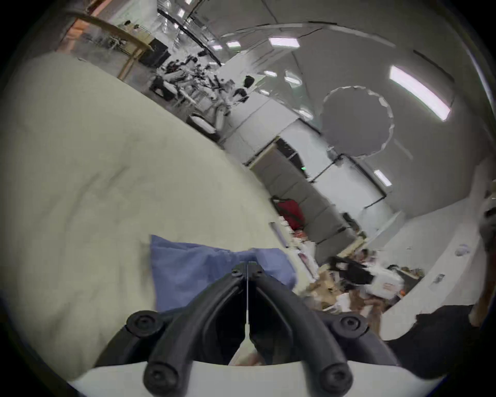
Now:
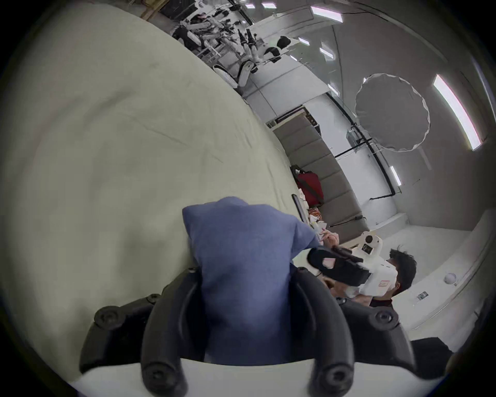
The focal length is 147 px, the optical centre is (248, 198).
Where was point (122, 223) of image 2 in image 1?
[131, 242]
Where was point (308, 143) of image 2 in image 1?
[281, 173]
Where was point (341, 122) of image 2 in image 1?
[319, 143]
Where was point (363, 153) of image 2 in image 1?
[345, 166]
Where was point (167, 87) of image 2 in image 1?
[148, 156]
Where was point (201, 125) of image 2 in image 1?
[175, 182]
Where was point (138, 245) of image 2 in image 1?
[139, 253]
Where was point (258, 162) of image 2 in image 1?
[228, 201]
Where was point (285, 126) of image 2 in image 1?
[260, 161]
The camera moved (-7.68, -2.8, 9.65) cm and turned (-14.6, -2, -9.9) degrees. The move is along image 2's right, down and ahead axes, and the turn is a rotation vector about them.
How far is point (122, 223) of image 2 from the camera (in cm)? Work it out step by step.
Match in image 1: (131, 242)
Lens distortion: too large to triangulate
Depth by eye ≈ 8.2 cm
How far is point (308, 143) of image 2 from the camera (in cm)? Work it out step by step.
Match in image 1: (281, 173)
Lens distortion: too large to triangulate
Depth by eye ≈ 107.5 cm
